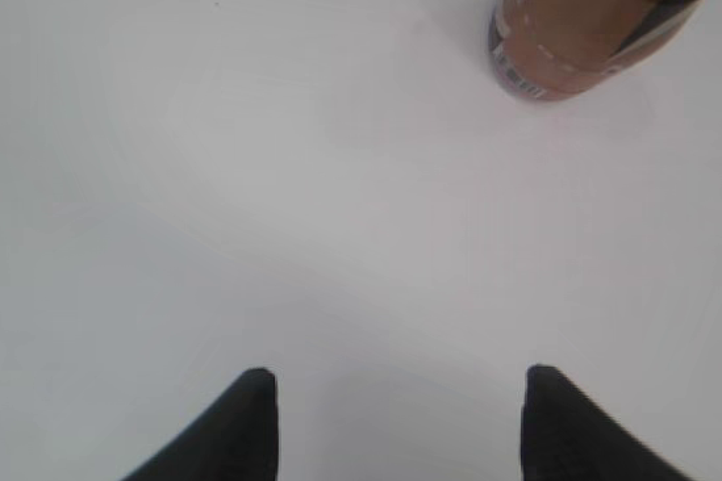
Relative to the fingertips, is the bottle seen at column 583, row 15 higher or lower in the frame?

The bottle seen at column 583, row 15 is higher in the frame.

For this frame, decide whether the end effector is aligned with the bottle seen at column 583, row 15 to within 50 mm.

No

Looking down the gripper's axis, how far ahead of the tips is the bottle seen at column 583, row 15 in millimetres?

127 mm in the pointing direction.

